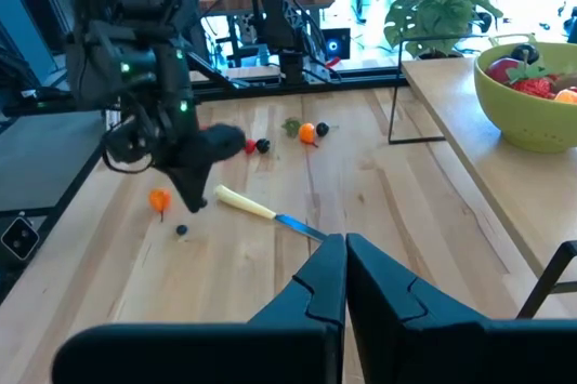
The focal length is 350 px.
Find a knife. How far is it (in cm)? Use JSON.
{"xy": [234, 199], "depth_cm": 51.1}
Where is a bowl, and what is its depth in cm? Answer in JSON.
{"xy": [547, 126], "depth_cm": 28.6}
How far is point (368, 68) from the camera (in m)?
0.839
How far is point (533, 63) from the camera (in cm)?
33.2
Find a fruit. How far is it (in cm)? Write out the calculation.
Location: (525, 52)
Endpoints: (514, 48), (539, 57)
Size in the image = √((539 − 514)² + (57 − 48)²) = 27 px
True size ≈ 2.5 cm
Depth = focal length × true size / size in the image = 350 × 2.5 / 27 = 32.4 cm
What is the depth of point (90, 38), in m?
0.318
